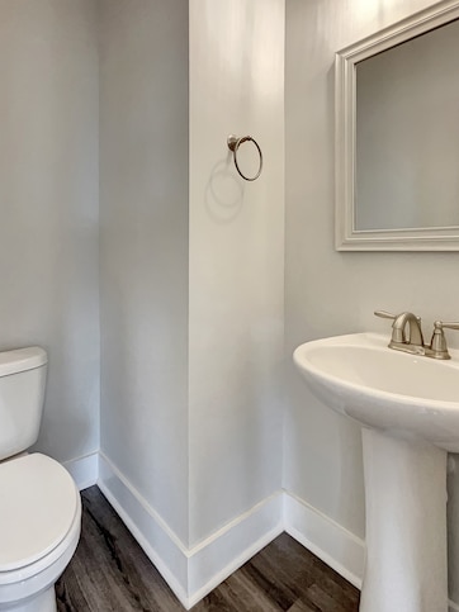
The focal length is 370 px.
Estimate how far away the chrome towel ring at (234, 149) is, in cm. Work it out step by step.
Edges: (236, 136), (252, 181)
Real size ≈ 16.6 cm
Size in pixels = √((252 − 236)² + (181 − 136)²) = 48 px
Depth = focal length × real size ÷ size in pixels = 370 × 16.6 ÷ 48 = 128.0 cm
